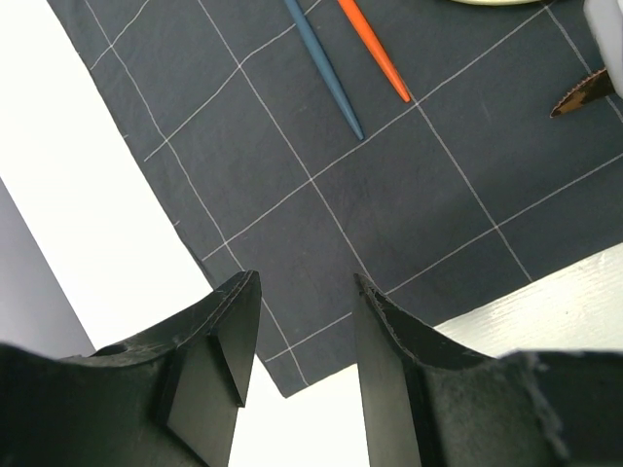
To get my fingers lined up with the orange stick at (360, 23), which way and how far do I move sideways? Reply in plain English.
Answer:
Taken left-right from the claw, the orange stick at (360, 23) is located 0.032 m right.
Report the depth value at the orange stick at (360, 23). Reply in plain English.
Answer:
The orange stick at (360, 23) sits 0.248 m from the camera.
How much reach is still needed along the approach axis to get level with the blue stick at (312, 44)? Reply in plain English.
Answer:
The approach depth from the fingertips to the blue stick at (312, 44) is about 0.184 m.
